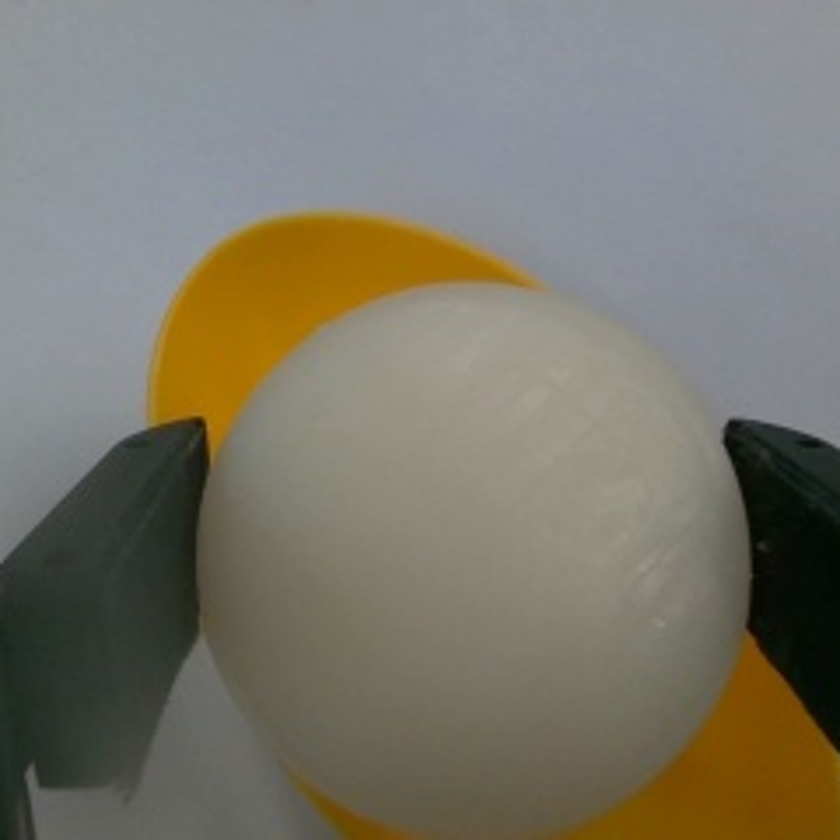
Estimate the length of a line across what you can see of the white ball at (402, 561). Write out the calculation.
True size ≈ 6.0 cm
Endpoints: (201, 561), (747, 561)
Size in pixels = 747 - 201 = 546 px
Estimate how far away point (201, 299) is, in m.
0.12
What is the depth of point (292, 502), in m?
0.08
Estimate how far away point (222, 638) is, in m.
0.08
